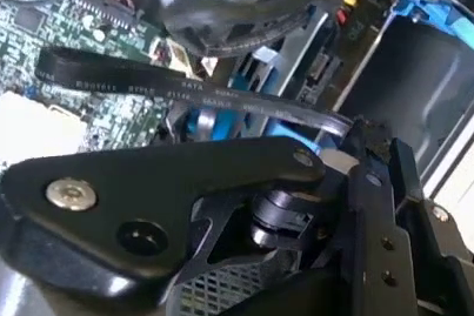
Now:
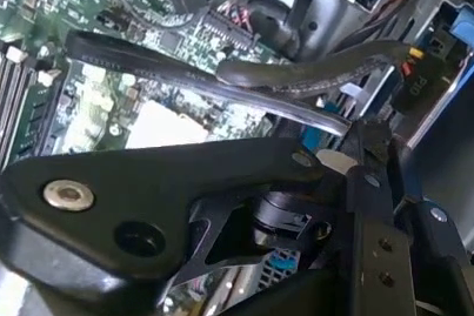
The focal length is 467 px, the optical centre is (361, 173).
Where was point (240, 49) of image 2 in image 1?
[120, 28]
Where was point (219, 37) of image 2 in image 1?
[93, 14]
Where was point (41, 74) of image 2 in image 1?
out of view
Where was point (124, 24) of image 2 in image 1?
out of view
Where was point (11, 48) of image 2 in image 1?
out of view
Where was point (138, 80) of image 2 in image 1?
out of view
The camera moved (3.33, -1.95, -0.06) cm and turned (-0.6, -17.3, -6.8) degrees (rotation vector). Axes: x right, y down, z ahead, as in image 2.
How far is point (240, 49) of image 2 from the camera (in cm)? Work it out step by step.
In image 1: (120, 28)
Lens distortion: small
Corrected for the turn = (120, 28) rotated by (0.6, 17.3, 6.8) degrees = (295, 19)
Parallax in x = 295 - 240 = 55 px
Pixels from centre = 295 - 361 = -66 px
Depth = (focal length * move right - pixels from centre * move ahead) / parallax = (467 * 3.33 - (-66) * (-0.06)) / 55 = (1555.11 - 3.96) / 55 = 1551.15 / 55 = 28.2 cm
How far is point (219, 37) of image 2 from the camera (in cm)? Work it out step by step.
In image 1: (93, 14)
Lens distortion: small
Corrected for the turn = (93, 14) rotated by (0.6, 17.3, 6.8) degrees = (274, 6)
Parallax in x = 274 - 219 = 55 px
Pixels from centre = 274 - 361 = -87 px
Depth = (focal length * move right - pixels from centre * move ahead) / parallax = (467 * 3.33 - (-87) * (-0.06)) / 55 = (1555.11 - 5.22) / 55 = 1549.89 / 55 = 28.2 cm
